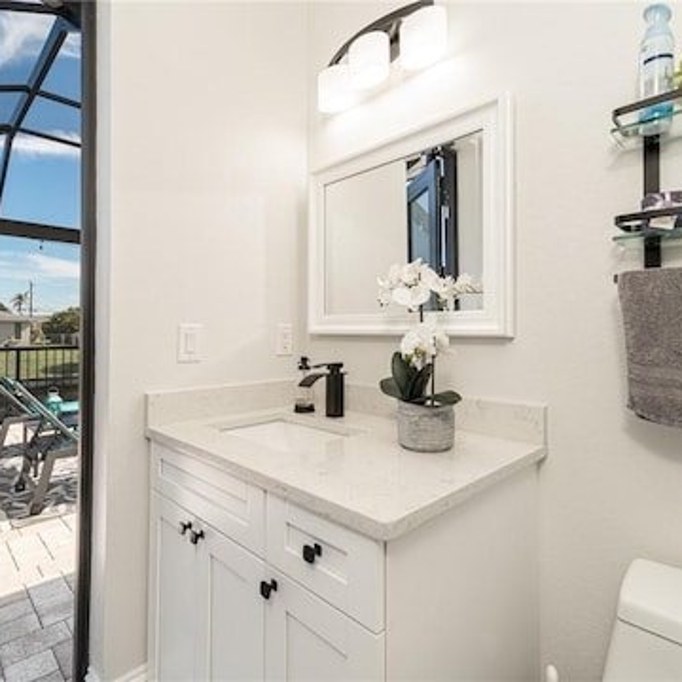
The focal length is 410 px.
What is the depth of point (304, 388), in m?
1.612
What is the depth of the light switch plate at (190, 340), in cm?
138.6
